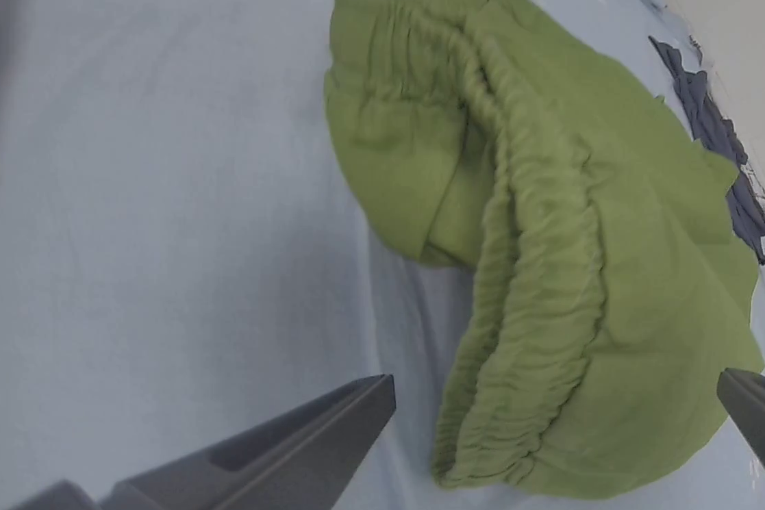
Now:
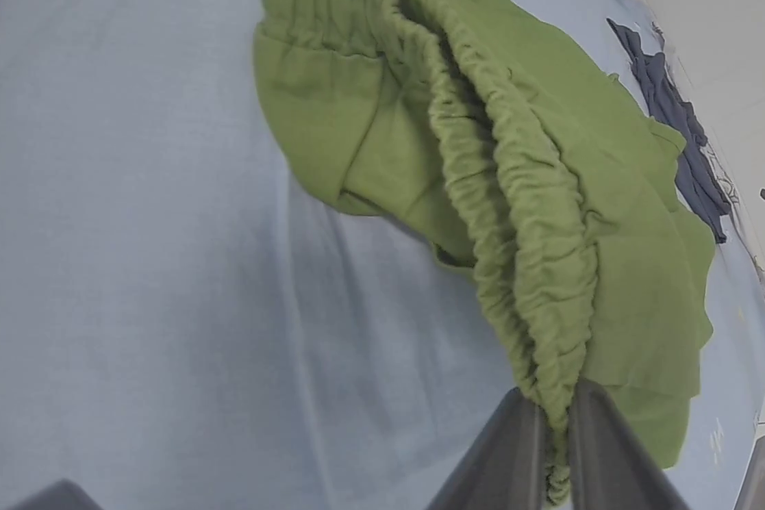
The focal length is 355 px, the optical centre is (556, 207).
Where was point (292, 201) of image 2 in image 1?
[372, 258]
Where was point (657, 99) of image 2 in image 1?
[700, 119]
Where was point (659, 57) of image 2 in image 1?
[701, 75]
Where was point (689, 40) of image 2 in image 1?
[726, 53]
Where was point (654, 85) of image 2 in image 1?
[696, 105]
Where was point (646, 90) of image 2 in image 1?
[689, 109]
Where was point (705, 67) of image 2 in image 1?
[744, 82]
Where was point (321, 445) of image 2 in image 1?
[408, 503]
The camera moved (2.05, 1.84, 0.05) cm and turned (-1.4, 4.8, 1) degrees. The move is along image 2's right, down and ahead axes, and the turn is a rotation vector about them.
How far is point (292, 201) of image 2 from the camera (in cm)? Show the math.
In image 1: (372, 258)
Lens distortion: too large to triangulate
Depth ≈ 10.7 cm
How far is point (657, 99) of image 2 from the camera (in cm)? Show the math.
In image 1: (700, 119)
Lens distortion: too large to triangulate
Depth ≈ 60.9 cm
